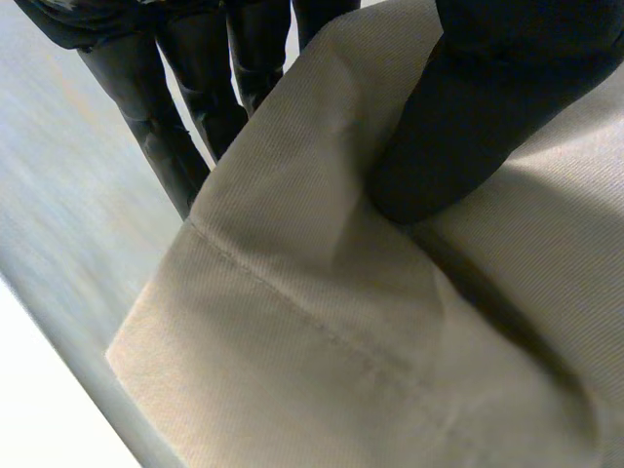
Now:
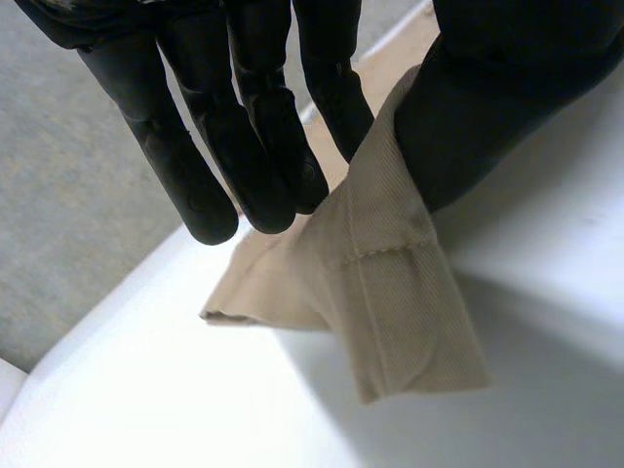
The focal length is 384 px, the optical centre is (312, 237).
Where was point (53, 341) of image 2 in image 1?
out of view
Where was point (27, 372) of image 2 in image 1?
out of view
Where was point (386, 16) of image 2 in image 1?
out of view
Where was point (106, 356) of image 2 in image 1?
out of view
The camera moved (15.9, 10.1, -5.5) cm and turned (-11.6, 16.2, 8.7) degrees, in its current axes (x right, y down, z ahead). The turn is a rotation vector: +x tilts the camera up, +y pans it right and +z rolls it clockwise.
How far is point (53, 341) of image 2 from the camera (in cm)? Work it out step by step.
Match in image 1: out of view, so can't triangulate
Depth ~ 61.7 cm
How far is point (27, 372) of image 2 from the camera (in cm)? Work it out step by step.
Match in image 1: out of view, so can't triangulate
Depth ~ 60.8 cm
